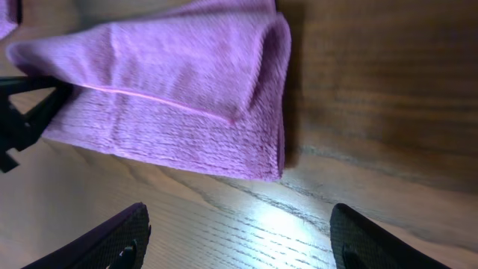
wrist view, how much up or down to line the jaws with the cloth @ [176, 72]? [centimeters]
4 cm up
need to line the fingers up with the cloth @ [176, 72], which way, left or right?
left
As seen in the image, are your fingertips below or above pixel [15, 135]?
below
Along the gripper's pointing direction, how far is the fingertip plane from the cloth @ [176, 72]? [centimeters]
11 cm
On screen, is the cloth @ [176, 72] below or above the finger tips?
above
